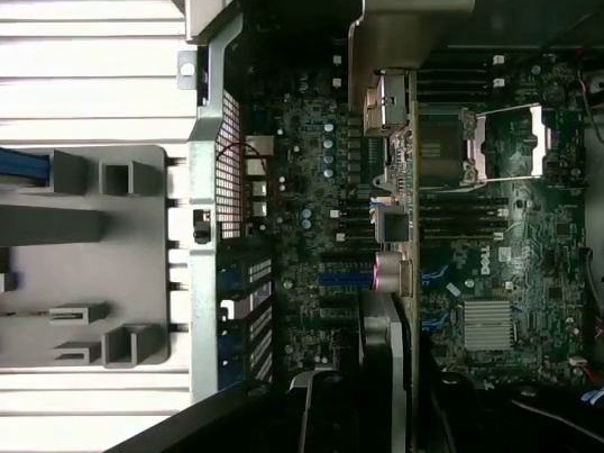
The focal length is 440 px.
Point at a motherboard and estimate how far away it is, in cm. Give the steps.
Pixel: (497, 160)
Edge pixels: (261, 220), (583, 220)
Size in pixels = 583 − 261 = 322 px
Physical size ≈ 29.4 cm
Distance = focal length × physical size ÷ size in pixels = 440 × 29.4 ÷ 322 = 40.2 cm
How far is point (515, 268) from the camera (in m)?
0.402
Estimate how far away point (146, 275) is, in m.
0.418
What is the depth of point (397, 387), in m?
0.118
